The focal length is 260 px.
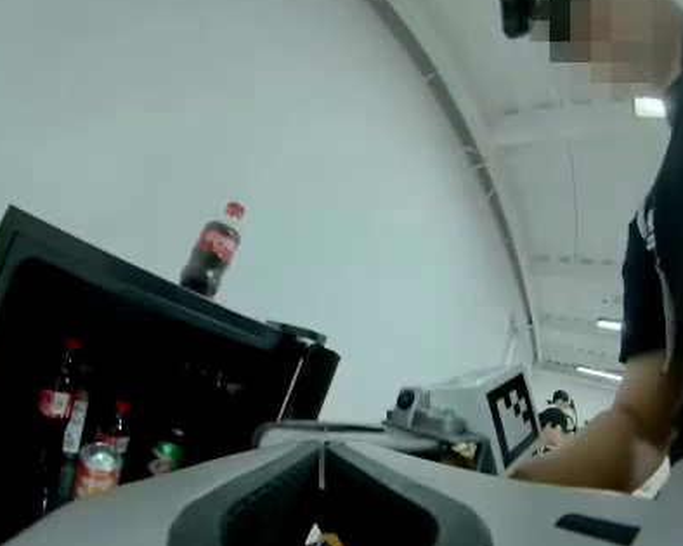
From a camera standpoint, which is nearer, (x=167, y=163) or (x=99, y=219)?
(x=99, y=219)

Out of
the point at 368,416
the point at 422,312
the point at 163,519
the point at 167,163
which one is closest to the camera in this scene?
the point at 163,519

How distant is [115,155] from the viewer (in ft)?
1.562

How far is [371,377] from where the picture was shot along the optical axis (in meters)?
1.066

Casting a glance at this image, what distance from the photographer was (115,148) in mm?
475

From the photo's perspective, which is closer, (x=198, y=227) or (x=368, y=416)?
(x=198, y=227)

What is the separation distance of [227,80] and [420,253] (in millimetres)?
1071

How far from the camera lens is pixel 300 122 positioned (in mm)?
817

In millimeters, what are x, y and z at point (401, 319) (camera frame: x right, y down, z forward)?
(282, 214, 1204)

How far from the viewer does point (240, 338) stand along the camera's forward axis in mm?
287

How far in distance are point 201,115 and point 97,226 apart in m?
0.393

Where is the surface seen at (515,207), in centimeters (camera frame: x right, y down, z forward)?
(155.0, -62.5, 216.4)

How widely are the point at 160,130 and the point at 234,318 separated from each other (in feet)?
1.951

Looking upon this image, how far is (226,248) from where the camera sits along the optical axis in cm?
36.0

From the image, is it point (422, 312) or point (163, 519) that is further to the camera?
point (422, 312)

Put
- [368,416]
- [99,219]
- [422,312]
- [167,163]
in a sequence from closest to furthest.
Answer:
[99,219], [167,163], [368,416], [422,312]

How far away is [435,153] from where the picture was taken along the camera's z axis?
1.449m

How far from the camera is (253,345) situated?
0.991ft

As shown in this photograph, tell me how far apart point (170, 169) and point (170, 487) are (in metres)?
0.712

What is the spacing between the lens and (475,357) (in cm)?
204.9

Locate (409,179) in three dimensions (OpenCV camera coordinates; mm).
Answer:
(328, -451, 1244)

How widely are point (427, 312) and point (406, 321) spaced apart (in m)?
0.210

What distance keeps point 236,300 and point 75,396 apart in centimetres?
43.9
